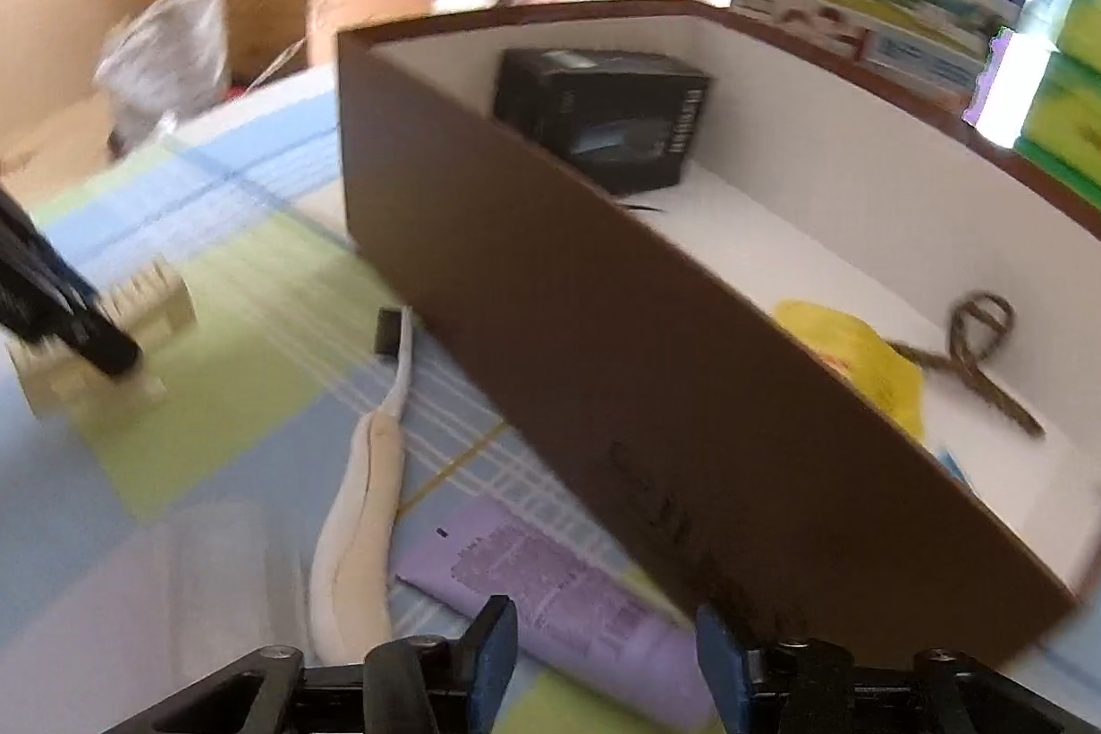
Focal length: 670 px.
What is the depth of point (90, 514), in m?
0.198
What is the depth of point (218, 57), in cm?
86.8
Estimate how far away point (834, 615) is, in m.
0.154
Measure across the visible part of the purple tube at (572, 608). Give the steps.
Physical size ~ 3.3 cm
Edge pixels: (543, 661), (596, 569)
Size in pixels = sqrt((596 - 543)**2 + (661 - 569)**2) = 106 px
